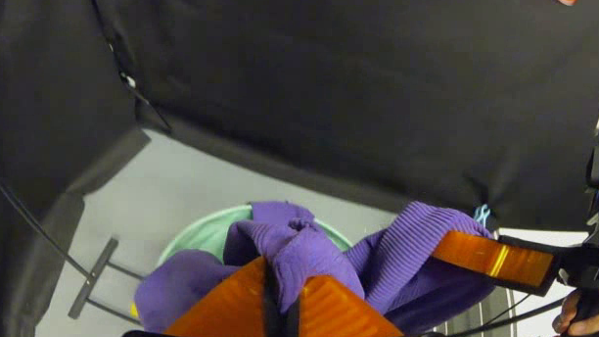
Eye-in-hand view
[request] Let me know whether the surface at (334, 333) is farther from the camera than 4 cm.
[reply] yes
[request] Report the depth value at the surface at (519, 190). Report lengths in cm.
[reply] 79.7 cm
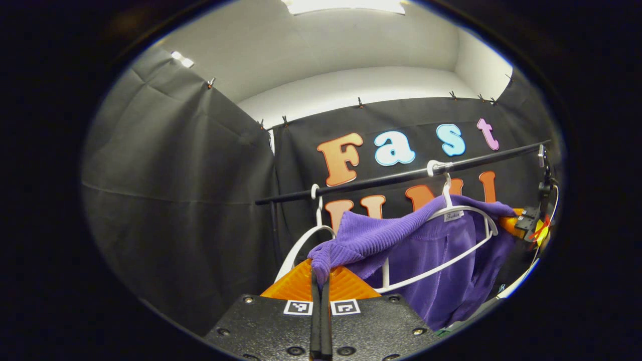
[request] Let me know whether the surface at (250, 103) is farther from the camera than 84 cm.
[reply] yes
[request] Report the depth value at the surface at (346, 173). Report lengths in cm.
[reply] 85.7 cm
